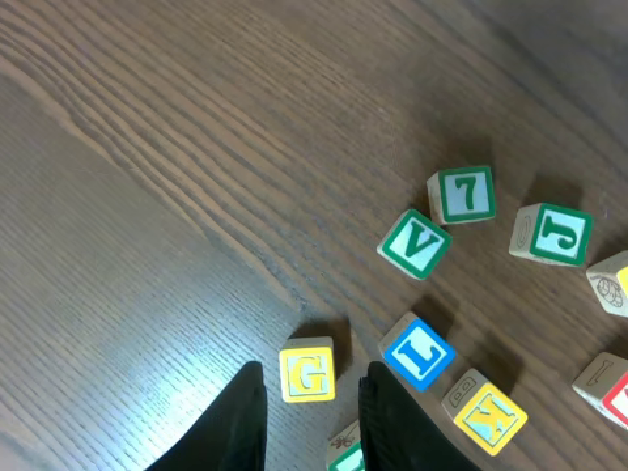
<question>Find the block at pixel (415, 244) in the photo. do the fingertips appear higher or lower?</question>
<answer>lower</answer>
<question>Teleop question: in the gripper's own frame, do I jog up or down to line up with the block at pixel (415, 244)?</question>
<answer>down</answer>
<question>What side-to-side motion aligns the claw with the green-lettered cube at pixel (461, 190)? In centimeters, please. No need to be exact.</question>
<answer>9 right</answer>
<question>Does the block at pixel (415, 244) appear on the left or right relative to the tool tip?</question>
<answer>right</answer>
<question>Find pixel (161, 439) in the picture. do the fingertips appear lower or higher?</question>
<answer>higher</answer>
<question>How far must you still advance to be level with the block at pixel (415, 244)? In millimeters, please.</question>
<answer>143</answer>
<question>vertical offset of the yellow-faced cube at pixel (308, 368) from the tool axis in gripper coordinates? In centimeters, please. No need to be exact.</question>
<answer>10 down</answer>
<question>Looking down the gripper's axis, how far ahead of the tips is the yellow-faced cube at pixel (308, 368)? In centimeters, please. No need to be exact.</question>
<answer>11</answer>
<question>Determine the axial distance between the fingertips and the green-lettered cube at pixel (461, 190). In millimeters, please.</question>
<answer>156</answer>
